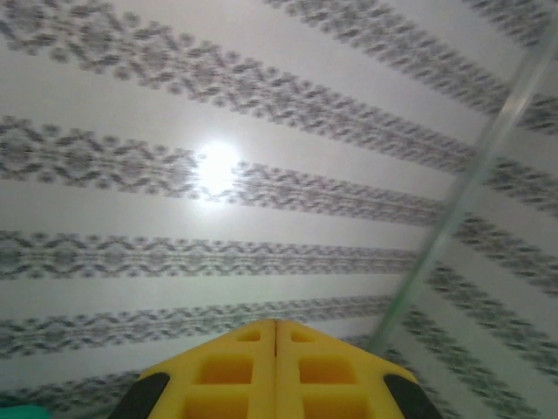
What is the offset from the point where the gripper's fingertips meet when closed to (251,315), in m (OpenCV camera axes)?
(-0.043, 0.167, 0.575)

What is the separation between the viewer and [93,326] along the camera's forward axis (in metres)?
0.510

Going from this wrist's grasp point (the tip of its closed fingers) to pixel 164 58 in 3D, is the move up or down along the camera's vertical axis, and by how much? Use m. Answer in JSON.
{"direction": "up", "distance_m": 0.210}

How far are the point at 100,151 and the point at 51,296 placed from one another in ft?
0.703

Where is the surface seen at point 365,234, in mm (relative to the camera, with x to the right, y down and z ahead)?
(193, 46, 717)

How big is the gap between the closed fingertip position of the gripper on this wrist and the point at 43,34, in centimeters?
38.4

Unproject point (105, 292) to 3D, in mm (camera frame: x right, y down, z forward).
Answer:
(-242, 116, 493)

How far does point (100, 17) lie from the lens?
0.344 metres

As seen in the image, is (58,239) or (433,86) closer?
(58,239)

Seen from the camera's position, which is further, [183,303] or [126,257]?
[183,303]

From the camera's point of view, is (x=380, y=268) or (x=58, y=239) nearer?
(x=58, y=239)

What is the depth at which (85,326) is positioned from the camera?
50.3cm

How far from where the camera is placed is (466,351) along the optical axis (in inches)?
29.75

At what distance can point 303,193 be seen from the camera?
22.95 inches

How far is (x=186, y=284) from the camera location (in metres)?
0.556

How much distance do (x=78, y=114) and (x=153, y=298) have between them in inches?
11.62

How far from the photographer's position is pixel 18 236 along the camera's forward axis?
1.319ft

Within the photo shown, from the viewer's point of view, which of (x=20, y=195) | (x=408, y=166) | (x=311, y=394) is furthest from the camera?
(x=408, y=166)

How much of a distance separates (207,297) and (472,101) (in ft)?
2.065

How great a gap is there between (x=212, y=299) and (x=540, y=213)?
649 millimetres

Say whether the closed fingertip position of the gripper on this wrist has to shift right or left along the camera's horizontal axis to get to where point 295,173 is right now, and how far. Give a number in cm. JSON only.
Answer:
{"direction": "right", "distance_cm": 3.5}

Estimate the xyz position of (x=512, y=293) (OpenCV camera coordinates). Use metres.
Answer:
(0.487, 0.166, 0.691)

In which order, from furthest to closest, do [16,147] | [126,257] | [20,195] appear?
[126,257] > [20,195] > [16,147]

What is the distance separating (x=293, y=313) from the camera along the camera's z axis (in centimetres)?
73.0

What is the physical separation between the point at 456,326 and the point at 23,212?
848 mm

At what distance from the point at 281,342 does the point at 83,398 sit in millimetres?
644

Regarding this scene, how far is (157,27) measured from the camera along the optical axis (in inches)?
14.59
